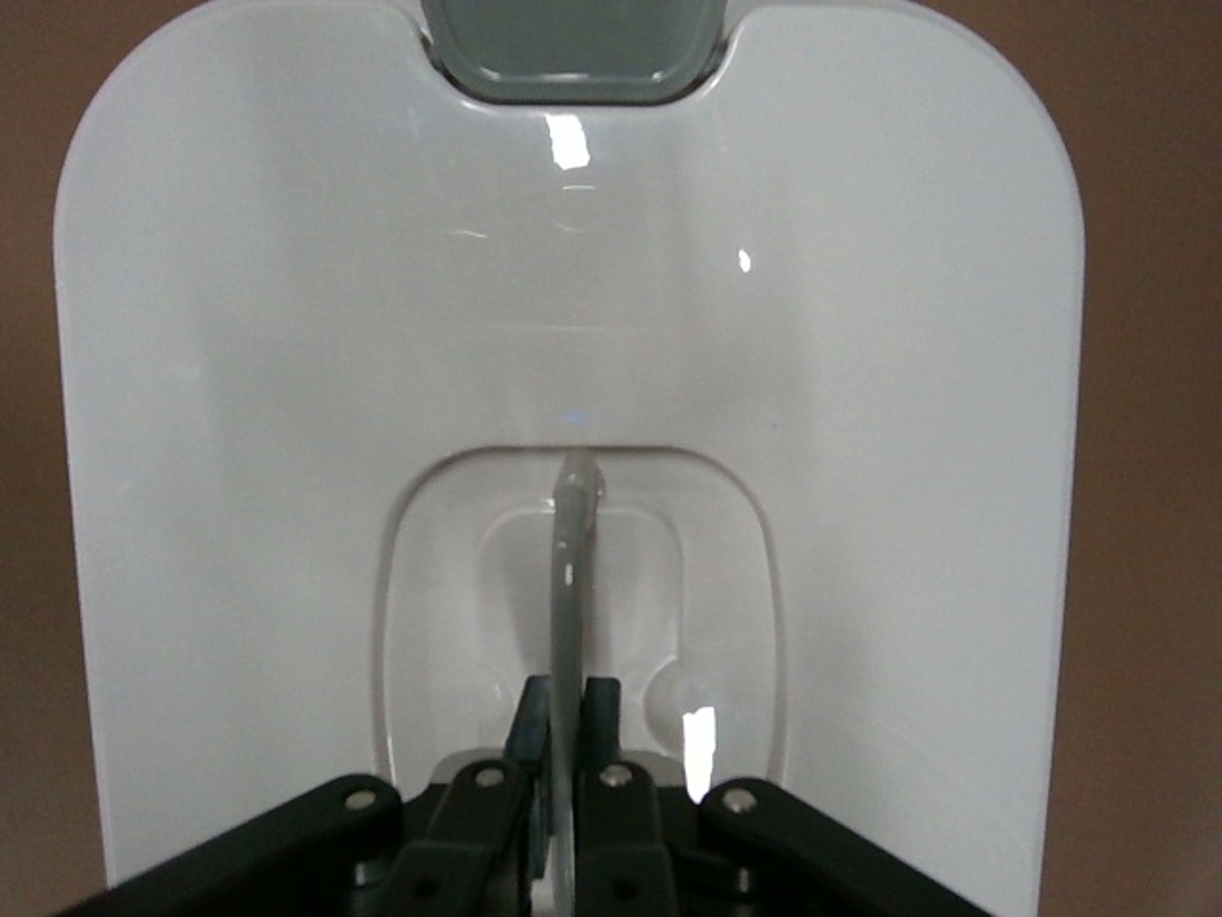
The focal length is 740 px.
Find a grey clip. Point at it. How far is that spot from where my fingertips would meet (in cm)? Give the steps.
Where the fingertips would meet: at (570, 746), depth ≈ 16.4 cm
Grey clip: at (573, 41), depth ≈ 15.3 cm
Forward = object depth − fingertip depth = 15.3 − 16.4 = -1.1 cm
Right of the fingertips ≈ 0.1 cm
Down from the fingertips ≈ -15.1 cm
Total distance = √(forward² + right² + down²) = √((-1.1)² + 0.1² + (-15.1)²) = 15.1 cm
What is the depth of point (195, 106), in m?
0.157
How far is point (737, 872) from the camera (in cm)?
10.4
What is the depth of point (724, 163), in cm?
16.0
